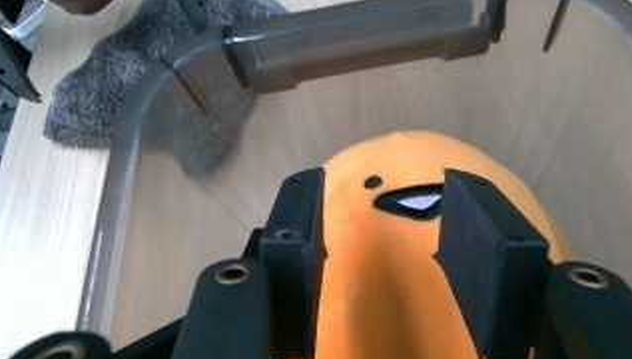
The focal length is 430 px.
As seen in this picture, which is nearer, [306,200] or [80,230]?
[306,200]

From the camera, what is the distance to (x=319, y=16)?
15.0cm

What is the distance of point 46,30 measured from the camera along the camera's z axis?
38.5cm

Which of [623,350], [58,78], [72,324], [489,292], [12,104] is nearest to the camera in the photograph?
[623,350]

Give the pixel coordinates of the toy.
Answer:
(387, 158)

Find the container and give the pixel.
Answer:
[367,26]

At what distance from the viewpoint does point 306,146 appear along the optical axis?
0.914 feet

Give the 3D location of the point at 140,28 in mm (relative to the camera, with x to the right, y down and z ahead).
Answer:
(-130, -112, 327)

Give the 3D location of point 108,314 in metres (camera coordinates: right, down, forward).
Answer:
(-0.047, 0.031, 0.101)

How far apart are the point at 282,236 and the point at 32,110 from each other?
343mm

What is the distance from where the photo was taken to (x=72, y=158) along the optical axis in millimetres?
310

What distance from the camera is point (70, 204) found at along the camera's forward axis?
0.959ft

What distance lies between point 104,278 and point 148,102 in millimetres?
56

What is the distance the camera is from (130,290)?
119 mm

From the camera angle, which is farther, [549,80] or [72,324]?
[72,324]

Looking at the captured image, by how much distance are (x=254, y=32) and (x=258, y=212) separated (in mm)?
134

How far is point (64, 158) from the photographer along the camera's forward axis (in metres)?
0.311

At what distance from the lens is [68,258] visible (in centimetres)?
27.3

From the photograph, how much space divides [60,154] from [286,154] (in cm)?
16.4
